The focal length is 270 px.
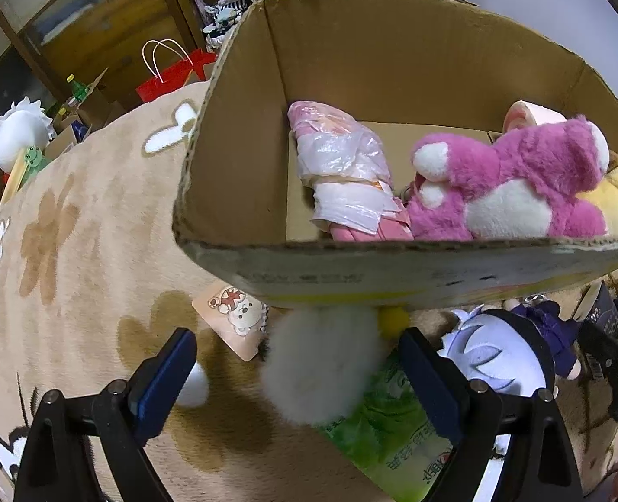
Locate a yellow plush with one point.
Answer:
(617, 195)

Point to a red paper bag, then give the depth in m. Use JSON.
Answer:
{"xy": [172, 78], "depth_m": 0.516}

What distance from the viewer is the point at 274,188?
0.129 metres

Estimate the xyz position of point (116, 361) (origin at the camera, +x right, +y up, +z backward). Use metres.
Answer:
(-0.135, -0.077, -0.140)

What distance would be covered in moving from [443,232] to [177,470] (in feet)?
0.694

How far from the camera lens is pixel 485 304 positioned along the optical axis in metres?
0.126

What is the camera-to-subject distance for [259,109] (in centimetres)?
9.9

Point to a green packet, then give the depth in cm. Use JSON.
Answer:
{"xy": [392, 433], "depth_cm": 9.3}

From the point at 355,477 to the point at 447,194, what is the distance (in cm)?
15.8

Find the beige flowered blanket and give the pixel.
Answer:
[63,242]

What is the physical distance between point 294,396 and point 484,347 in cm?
8.3

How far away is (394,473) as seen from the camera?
85 millimetres

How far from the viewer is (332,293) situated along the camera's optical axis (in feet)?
0.243

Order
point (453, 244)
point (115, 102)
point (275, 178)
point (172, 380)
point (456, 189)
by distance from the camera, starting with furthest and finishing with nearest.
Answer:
1. point (115, 102)
2. point (275, 178)
3. point (456, 189)
4. point (172, 380)
5. point (453, 244)

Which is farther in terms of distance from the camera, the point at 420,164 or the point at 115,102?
the point at 115,102

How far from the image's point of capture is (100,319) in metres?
0.151

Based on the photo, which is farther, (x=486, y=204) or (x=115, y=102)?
(x=115, y=102)

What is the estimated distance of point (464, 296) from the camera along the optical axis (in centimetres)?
9.0

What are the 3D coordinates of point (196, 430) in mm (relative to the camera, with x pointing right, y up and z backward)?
(-67, -109, -124)

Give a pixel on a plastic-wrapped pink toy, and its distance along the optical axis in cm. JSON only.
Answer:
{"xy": [345, 165], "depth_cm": 11.4}

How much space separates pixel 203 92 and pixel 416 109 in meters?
0.209

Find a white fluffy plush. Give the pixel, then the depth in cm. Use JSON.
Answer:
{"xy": [323, 364], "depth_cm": 9.7}

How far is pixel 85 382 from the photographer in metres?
0.133
